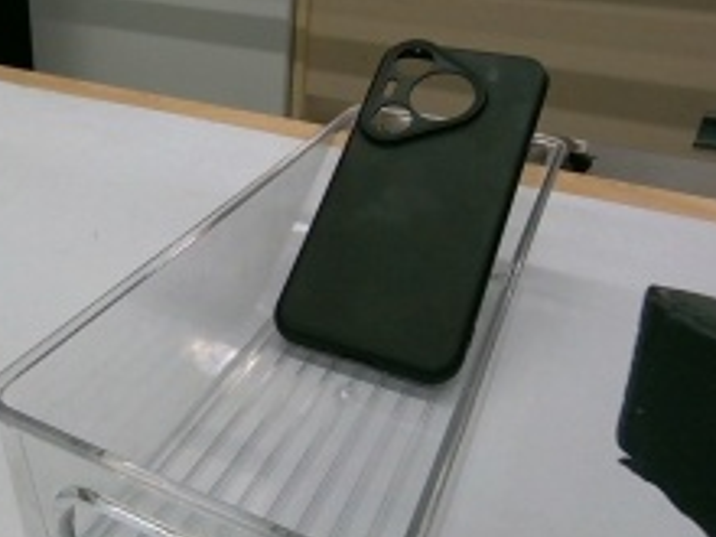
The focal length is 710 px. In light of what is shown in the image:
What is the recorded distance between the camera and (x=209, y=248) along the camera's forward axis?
23.5 cm

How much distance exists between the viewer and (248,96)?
165.4 centimetres

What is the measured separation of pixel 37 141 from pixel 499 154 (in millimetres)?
326

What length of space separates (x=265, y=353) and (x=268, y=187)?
6.8 cm

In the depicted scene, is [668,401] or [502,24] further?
[502,24]

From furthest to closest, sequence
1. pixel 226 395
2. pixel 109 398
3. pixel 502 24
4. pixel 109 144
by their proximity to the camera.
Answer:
pixel 502 24, pixel 109 144, pixel 226 395, pixel 109 398

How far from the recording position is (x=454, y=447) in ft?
0.494

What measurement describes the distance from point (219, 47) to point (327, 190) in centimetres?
141.7

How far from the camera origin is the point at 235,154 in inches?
18.84

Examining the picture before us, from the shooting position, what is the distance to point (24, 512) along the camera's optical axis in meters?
0.157

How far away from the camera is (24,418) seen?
14.4cm

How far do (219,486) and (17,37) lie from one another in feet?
5.178

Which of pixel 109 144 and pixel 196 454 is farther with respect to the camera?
pixel 109 144

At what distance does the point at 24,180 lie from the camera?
0.412 meters

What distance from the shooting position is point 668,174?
1477 mm

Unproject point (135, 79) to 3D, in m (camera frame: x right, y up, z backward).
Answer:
(-0.563, 0.481, -1.724)

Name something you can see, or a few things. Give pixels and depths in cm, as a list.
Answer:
- case (414, 213): 30.8 cm
- bin (284, 431): 25.1 cm

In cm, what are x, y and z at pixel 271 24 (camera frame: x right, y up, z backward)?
(-19.3, 54.3, -156.0)
